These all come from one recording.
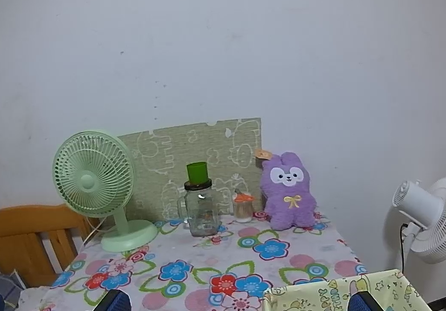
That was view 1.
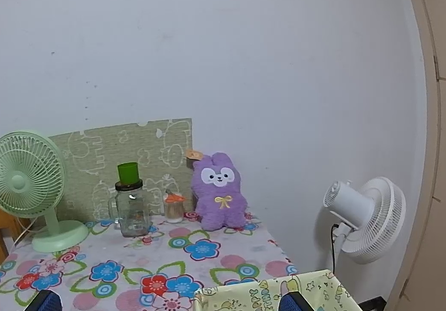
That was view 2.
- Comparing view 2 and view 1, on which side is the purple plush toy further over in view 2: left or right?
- left
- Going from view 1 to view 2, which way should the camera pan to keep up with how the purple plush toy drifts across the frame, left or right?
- left
